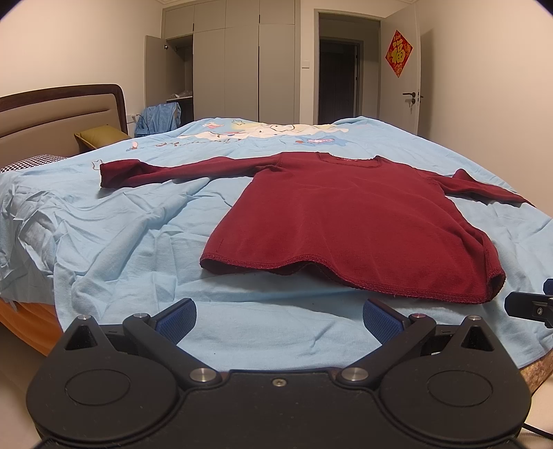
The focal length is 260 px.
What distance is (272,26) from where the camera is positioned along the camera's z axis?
7.540 ft

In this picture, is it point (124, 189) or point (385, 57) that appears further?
point (385, 57)

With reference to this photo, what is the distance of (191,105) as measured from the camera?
291.0 centimetres

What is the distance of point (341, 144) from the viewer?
36.31 inches

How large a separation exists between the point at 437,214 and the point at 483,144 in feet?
6.531

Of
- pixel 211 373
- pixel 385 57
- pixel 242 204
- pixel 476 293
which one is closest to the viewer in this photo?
pixel 211 373

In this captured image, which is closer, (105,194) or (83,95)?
(105,194)

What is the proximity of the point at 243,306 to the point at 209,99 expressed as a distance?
10.489ft

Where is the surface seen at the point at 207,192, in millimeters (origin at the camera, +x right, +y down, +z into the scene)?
(-130, -81, 440)

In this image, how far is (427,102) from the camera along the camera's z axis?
87.65 inches

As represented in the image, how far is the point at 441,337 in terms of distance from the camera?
3.18 inches

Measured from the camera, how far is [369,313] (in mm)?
129

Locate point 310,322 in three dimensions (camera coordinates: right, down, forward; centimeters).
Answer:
(2.5, 7.1, 20.7)

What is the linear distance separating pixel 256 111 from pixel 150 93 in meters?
1.356

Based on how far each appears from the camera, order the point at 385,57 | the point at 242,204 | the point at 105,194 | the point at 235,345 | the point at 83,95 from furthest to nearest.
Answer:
the point at 385,57 > the point at 83,95 > the point at 105,194 > the point at 242,204 > the point at 235,345

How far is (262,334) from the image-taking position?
7.59 inches

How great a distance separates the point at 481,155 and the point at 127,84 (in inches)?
136.99

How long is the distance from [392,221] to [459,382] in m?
0.305

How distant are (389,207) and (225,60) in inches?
122.84

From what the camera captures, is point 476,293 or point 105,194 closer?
point 476,293

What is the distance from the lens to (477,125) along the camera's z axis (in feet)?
5.070

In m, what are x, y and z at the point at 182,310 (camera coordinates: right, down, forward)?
(-0.048, 0.036, 0.117)

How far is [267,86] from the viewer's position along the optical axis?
2.680 meters
